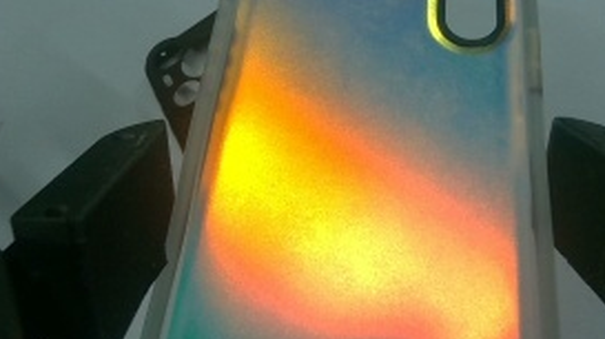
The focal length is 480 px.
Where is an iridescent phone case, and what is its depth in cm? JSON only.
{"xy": [351, 306], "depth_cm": 8.1}
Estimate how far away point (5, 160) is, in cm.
30.3
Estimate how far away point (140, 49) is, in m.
0.314
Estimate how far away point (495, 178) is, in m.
0.086
